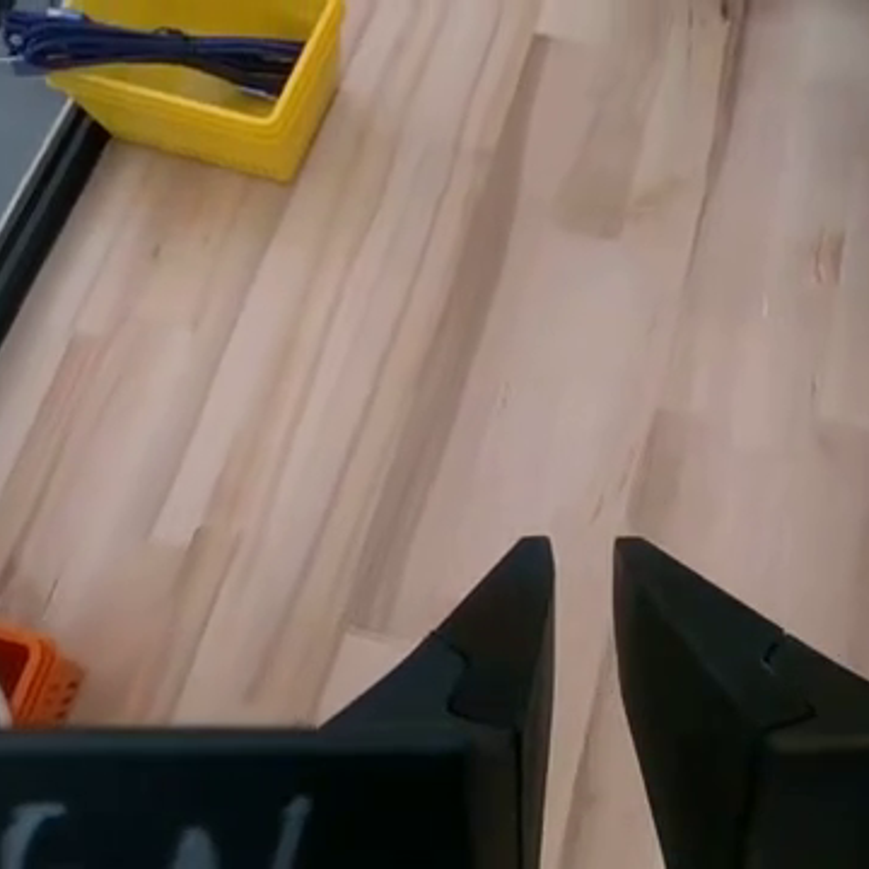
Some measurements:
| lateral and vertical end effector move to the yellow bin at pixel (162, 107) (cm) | 21.3 left; 8.4 up |
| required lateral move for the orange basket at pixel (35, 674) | left |
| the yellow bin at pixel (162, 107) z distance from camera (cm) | 44.3 |
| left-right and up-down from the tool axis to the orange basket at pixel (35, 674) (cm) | 21.8 left; 15.4 down |
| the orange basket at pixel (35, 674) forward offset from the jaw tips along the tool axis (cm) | 18.3 |
